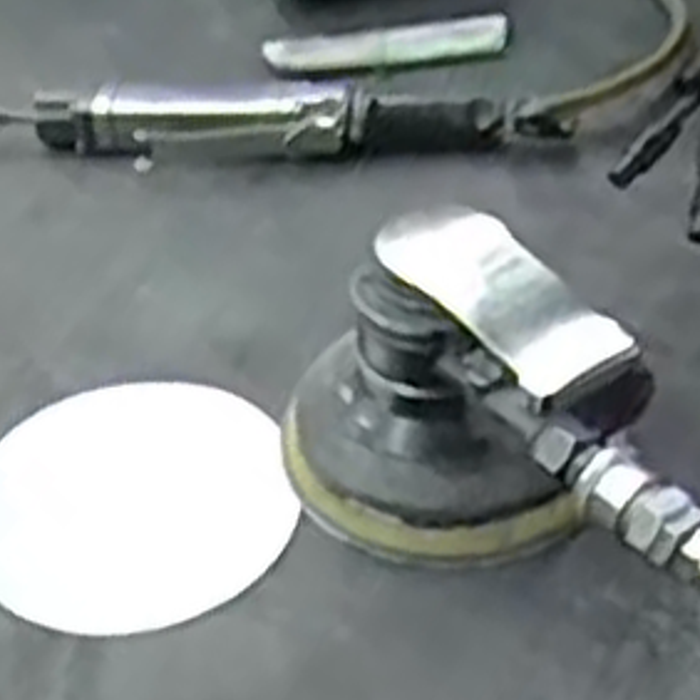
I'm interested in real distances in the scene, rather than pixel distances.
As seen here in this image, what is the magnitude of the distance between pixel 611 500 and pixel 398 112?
28.8 centimetres

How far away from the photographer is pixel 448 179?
2.224 ft

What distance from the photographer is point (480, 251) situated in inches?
19.52

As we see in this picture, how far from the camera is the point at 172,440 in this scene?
56.8cm

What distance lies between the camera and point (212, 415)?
57.0 cm

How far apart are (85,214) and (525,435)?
11.29 inches

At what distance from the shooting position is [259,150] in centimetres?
70.3

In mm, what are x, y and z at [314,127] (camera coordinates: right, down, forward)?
(-16, -98, 693)

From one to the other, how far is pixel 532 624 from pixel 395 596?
0.04 m

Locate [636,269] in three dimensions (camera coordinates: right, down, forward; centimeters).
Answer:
(11.2, -3.2, 62.7)

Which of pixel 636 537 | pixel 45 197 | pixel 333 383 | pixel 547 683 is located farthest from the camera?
pixel 45 197

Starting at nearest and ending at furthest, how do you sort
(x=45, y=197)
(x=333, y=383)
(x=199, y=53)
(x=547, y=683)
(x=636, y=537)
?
1. (x=636, y=537)
2. (x=547, y=683)
3. (x=333, y=383)
4. (x=45, y=197)
5. (x=199, y=53)

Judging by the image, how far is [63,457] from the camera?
1.846 ft

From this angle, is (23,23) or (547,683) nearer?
(547,683)

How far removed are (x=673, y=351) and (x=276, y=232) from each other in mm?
177

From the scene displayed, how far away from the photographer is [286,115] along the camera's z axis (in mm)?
695

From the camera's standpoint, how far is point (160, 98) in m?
0.72

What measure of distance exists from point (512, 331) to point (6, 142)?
0.35m

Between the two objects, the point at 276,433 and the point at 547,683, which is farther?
the point at 276,433

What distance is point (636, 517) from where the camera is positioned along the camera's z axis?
431mm

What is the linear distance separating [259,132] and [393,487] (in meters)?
0.24

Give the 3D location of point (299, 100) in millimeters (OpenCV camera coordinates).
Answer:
(-23, -111, 699)

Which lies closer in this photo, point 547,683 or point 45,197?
point 547,683
